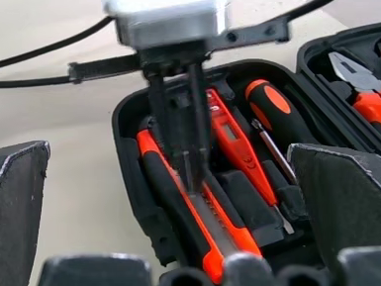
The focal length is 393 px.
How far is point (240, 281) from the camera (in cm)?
5.2
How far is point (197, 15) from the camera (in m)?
0.149
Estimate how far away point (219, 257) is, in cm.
20.0
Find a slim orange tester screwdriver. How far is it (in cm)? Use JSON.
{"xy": [232, 155], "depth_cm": 25.3}
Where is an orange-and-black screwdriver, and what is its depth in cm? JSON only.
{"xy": [268, 99], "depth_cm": 27.7}
